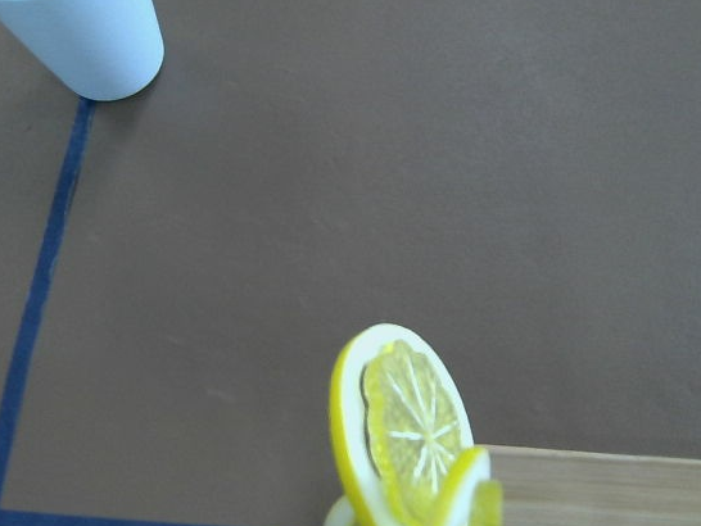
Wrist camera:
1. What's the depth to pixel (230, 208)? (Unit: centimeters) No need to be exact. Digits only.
29
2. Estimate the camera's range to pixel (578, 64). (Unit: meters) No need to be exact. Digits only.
0.31
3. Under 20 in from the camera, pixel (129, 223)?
Yes.
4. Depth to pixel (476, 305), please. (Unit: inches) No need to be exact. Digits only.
11
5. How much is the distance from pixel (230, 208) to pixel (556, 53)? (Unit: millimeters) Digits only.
190
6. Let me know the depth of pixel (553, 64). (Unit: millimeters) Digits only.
315
